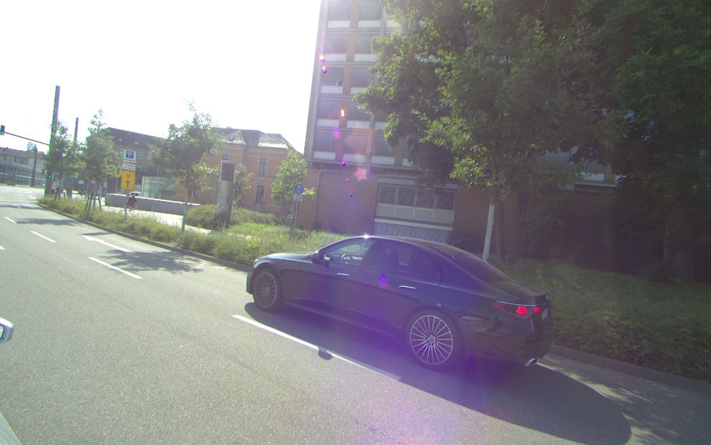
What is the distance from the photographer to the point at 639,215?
2087 centimetres

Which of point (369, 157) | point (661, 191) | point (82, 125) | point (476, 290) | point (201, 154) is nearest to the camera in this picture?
point (476, 290)

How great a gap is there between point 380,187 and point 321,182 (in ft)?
15.4

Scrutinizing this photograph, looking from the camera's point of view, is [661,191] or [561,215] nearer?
[661,191]

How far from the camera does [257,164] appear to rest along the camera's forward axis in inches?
2237

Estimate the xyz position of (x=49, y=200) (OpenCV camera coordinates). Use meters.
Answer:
(-25.66, -2.59, 30.53)

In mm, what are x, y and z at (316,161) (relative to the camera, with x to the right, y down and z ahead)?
(-4626, -7747, 41681)

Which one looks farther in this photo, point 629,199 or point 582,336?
point 629,199

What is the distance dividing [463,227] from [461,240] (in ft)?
6.26

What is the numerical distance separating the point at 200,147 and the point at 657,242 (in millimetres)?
22269

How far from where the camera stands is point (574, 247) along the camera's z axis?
69.7 ft

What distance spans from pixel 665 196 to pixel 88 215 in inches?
966

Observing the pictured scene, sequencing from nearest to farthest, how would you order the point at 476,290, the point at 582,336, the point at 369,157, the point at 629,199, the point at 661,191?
the point at 476,290, the point at 582,336, the point at 661,191, the point at 629,199, the point at 369,157

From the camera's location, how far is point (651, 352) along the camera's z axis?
5.12 meters

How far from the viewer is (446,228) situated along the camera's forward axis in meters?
26.2

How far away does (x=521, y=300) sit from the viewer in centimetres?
393

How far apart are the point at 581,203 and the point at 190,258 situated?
23276 millimetres

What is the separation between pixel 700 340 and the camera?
5.05 meters

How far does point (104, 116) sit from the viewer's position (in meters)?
21.5

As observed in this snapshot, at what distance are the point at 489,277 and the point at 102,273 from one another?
7399mm

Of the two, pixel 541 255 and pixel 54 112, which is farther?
pixel 54 112

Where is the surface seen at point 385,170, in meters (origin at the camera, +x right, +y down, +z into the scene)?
(3.17, -6.62, 40.49)

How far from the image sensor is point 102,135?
21.2 meters
